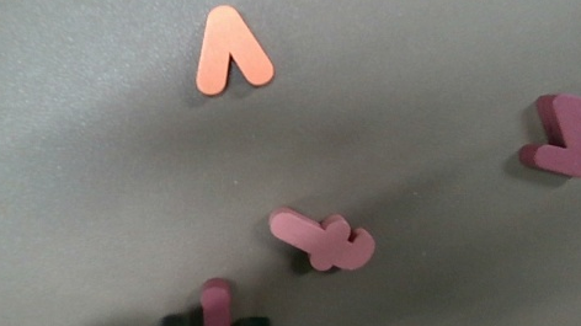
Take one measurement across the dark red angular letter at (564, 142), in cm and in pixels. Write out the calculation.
Physical size ≈ 2.5 cm
Edge pixels: (555, 173), (579, 97)
Size in pixels = √((579 − 555)² + (173 − 97)²) = 80 px
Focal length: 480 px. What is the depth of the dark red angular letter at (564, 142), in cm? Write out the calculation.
Depth = focal length × physical size ÷ size in pixels = 480 × 2.5 ÷ 80 = 15.0 cm
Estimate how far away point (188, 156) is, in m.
0.148
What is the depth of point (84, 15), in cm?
14.0
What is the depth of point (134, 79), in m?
0.143
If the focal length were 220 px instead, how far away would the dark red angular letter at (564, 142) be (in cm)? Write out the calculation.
Depth = focal length × physical size ÷ size in pixels = 220 × 2.5 ÷ 80 = 6.9 cm
